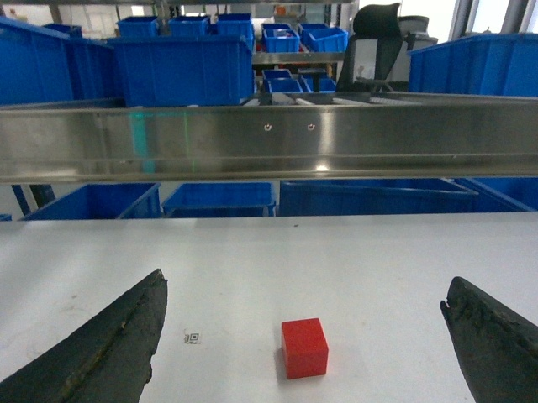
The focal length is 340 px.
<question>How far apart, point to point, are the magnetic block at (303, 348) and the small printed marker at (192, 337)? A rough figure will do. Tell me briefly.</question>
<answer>0.12 m</answer>
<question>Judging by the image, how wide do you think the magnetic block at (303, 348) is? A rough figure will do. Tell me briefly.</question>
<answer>About 0.04 m, judging by the image.</answer>
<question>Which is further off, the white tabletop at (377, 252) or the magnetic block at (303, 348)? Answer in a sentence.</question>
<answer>The white tabletop is deeper.</answer>
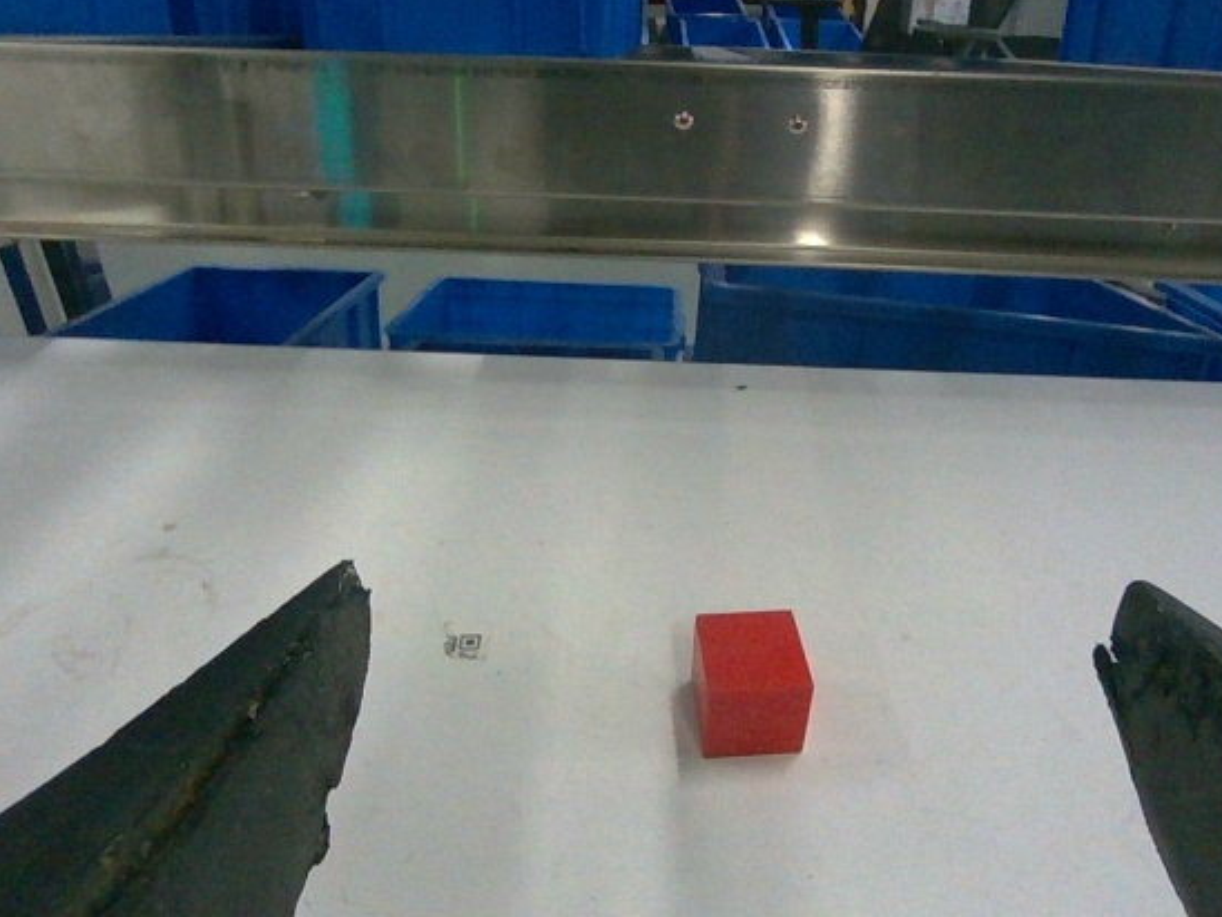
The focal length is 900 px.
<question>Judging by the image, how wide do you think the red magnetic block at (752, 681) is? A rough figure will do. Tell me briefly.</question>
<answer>About 0.04 m, judging by the image.</answer>
